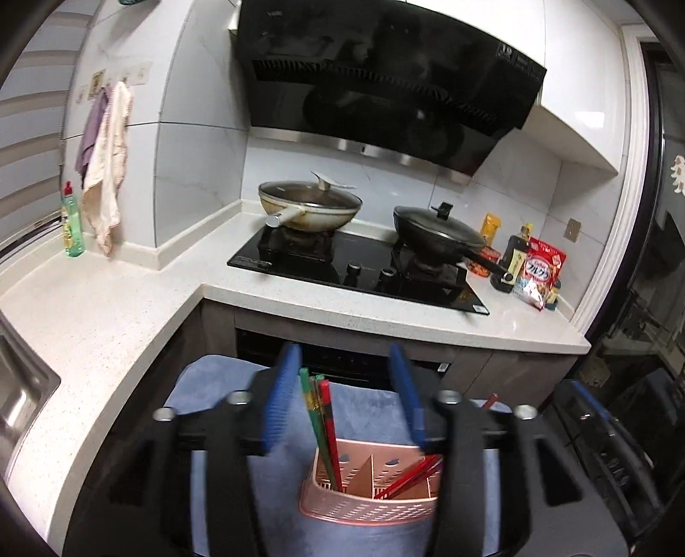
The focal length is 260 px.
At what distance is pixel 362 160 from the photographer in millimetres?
967

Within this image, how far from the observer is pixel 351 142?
2.877ft

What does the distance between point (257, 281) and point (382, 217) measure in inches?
25.64

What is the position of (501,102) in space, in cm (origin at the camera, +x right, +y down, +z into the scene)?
(45.8, -50.8, 53.2)

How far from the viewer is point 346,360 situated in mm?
660

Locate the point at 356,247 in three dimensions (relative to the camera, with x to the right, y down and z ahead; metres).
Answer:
(0.048, -0.108, 0.931)

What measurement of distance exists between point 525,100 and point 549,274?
650 millimetres

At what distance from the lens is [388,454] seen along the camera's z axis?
238 millimetres

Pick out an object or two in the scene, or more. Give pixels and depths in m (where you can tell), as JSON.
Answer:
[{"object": "white L-shaped counter", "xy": [107, 326]}, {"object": "pink perforated utensil basket", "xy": [368, 504], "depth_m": 0.174}, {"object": "blue mat", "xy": [214, 377], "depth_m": 0.403}, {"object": "steel sink", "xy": [17, 394]}, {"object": "black hob", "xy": [355, 274], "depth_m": 0.700}]

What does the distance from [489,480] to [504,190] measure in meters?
1.124

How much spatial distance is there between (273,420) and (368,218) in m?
1.054

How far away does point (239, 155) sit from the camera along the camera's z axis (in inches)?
34.87

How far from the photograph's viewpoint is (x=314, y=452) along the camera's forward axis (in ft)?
1.083

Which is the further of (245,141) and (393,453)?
(245,141)

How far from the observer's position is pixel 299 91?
2.309 ft

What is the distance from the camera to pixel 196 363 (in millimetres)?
418

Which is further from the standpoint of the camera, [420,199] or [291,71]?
[420,199]

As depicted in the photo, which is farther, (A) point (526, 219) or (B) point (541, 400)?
(A) point (526, 219)
